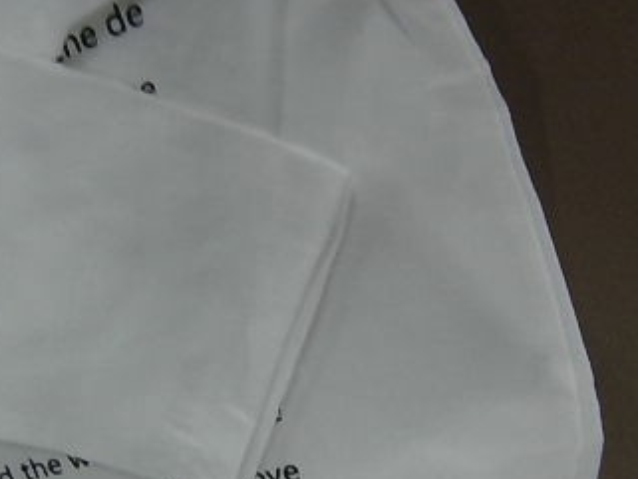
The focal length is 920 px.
please estimate depth for the spot at pixel [187, 243]
Answer in a sentence.
From where the picture was taken, the spot at pixel [187, 243] is about 28.9 centimetres away.
What's the depth to the spot at pixel [273, 372]? Answer in a sentence.
The camera depth at the spot at pixel [273, 372] is 27.7 centimetres.
How far into the scene is the spot at pixel [48, 460], counting from the camera? Answer in a sentence.
The z-distance from the camera to the spot at pixel [48, 460] is 28.3 centimetres.
Distance from camera to the spot at pixel [313, 156]: does it exceed 60 centimetres?
Nope
